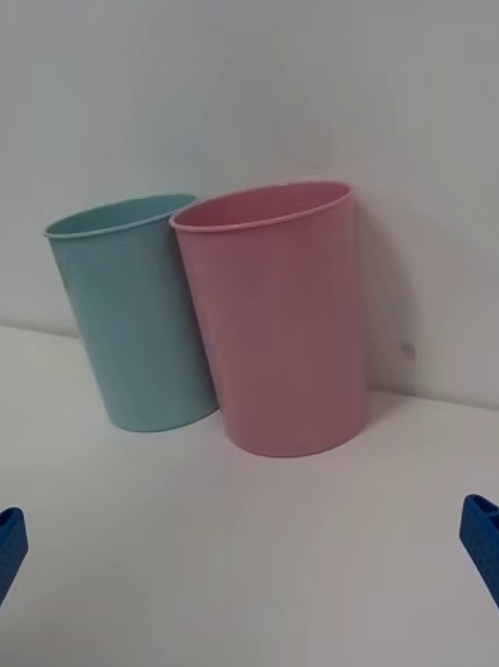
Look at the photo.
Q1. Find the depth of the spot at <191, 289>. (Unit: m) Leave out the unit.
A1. 0.529

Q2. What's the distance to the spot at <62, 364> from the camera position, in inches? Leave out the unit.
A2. 33.2

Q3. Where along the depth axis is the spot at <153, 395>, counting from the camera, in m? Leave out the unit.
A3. 0.606

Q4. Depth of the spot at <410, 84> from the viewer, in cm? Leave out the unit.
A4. 49.2

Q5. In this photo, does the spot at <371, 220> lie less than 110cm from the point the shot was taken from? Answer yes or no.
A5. Yes.

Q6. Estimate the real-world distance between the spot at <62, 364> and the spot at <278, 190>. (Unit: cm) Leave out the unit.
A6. 43.4

